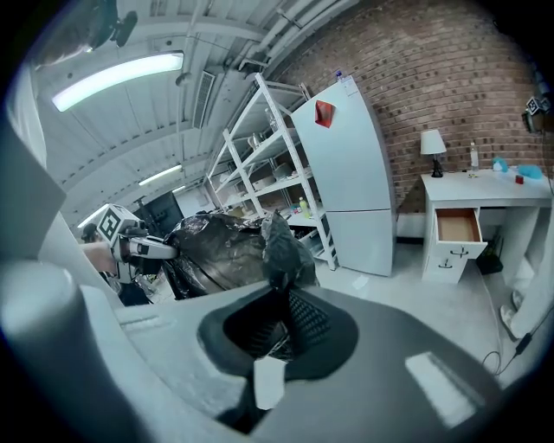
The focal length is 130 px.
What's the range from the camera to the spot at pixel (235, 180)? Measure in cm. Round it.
269
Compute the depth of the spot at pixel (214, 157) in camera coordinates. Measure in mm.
3609
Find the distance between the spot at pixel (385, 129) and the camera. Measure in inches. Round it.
34
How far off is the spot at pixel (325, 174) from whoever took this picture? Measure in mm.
934
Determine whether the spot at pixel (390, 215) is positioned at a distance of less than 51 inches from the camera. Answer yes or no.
yes
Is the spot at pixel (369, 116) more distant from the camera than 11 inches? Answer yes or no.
yes
